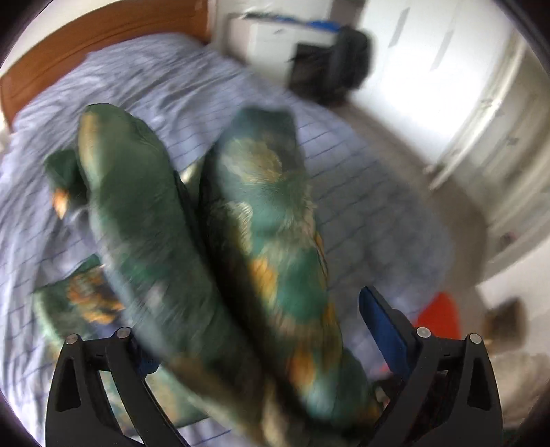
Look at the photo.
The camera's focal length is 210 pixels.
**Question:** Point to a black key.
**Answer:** This image doesn't seem to have a black key in it.

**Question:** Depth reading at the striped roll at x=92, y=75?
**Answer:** I don't see any striped roll in this image.

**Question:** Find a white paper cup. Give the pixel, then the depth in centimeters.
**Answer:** I don't see a white paper cup.

